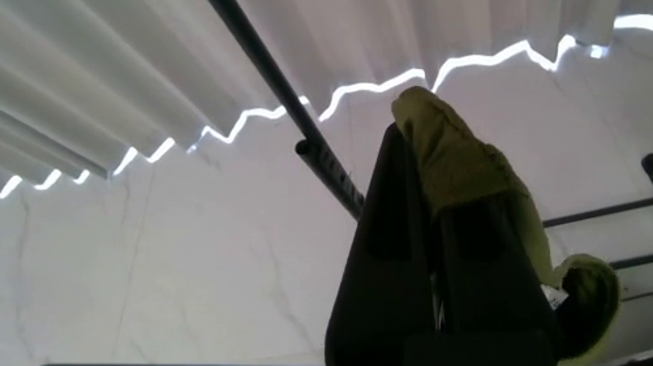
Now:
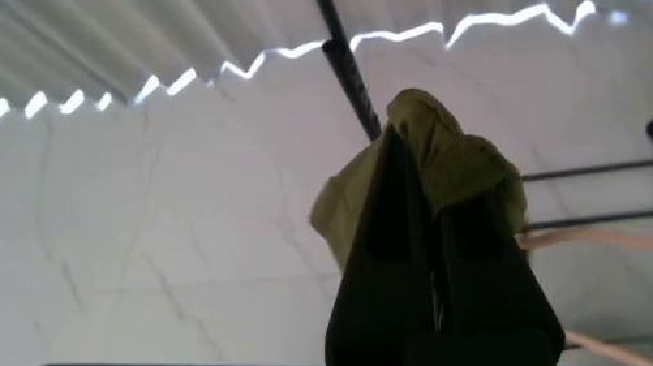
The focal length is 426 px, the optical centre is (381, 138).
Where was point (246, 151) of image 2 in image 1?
[233, 220]
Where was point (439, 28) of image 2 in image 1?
[421, 74]
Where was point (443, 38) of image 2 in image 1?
[427, 84]
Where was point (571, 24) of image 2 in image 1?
[554, 60]
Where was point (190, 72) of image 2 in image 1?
[169, 141]
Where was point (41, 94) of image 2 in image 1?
[16, 177]
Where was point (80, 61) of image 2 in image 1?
[54, 140]
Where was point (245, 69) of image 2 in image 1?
[226, 134]
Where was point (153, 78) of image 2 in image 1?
[131, 150]
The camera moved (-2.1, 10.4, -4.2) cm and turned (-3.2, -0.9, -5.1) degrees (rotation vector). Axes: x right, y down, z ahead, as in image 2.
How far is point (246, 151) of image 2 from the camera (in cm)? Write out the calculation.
In image 1: (233, 220)
Lens distortion: small
Without the rotation = (233, 220) rotated by (3.2, 0.9, 5.1) degrees = (236, 182)
Parallax in y = 182 - 151 = 31 px
Pixels from centre = 182 - 138 = 44 px
Depth = (focal length × move down - pixels from centre × move ahead) / parallax = (426 × 10.4 - 44 × (-4.2)) / 31 = (4430.4 - (-184.8)) / 31 = 4615.2 / 31 = 148.9 cm
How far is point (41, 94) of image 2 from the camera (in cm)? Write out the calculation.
In image 1: (16, 177)
Lens distortion: too large to triangulate
Depth ≈ 172.3 cm
